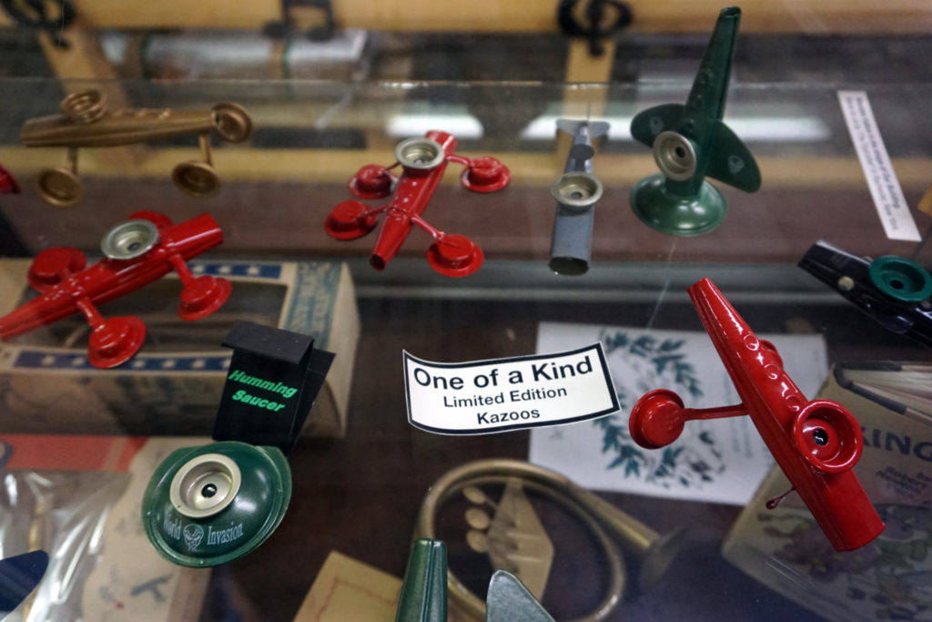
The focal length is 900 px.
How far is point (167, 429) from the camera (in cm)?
40.5
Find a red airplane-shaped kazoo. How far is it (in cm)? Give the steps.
Pixel: (778, 424)
Endpoints: (689, 292), (883, 527)
Apparent span = √((883 − 689)² + (527 − 292)²) = 305 px
Real span ≈ 11.8 cm
Distance = focal length × real span ÷ apparent span = 900 × 11.8 ÷ 305 = 34.8 cm
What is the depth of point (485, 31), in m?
0.581
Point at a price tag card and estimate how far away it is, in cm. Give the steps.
Pixel: (509, 392)
Endpoints: (406, 397), (613, 386)
Apparent span = √((613 − 406)² + (397 − 386)²) = 207 px
Real span ≈ 9.1 cm
Distance = focal length × real span ÷ apparent span = 900 × 9.1 ÷ 207 = 39.6 cm
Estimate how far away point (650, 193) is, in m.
0.472
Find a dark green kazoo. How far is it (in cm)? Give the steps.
Pixel: (694, 147)
Endpoints: (673, 234), (730, 6)
Apparent span = √((730 − 673)² + (234 − 6)²) = 235 px
Real span ≈ 11.5 cm
Distance = focal length × real span ÷ apparent span = 900 × 11.5 ÷ 235 = 44.0 cm
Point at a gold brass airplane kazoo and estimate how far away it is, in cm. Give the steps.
Pixel: (129, 129)
Endpoints: (25, 145), (250, 133)
Apparent span = √((250 − 25)² + (145 − 133)²) = 225 px
Real span ≈ 12.0 cm
Distance = focal length × real span ÷ apparent span = 900 × 12.0 ÷ 225 = 48.0 cm
